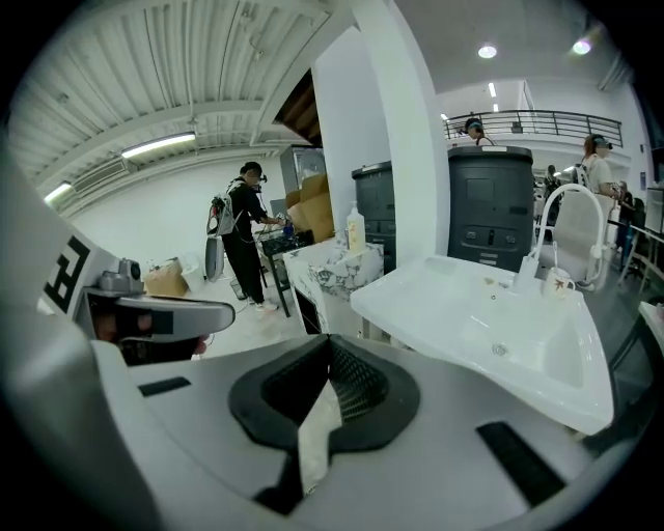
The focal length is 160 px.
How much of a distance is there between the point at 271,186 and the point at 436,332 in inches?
160.40

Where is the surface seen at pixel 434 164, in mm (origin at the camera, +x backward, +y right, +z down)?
(-521, 424, -396)

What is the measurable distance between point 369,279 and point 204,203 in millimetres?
3758

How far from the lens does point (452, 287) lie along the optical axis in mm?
431

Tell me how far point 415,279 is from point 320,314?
1.656 feet

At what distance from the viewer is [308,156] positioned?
202.1 centimetres

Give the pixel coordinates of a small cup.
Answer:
(558, 282)

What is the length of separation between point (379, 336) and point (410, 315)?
893mm

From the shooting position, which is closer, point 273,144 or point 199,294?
point 199,294

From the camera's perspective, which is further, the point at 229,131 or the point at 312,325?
the point at 229,131

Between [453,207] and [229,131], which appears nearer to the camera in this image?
[453,207]

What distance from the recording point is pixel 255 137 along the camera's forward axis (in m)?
2.33

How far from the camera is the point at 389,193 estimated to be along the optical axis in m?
1.06

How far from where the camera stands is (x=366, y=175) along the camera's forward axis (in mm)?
1156

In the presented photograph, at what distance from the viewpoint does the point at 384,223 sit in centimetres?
117.9

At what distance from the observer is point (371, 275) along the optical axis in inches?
34.83

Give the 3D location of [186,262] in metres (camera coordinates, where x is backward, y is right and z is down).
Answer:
(-2.590, -3.045, 0.063)

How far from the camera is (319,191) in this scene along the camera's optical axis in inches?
59.69
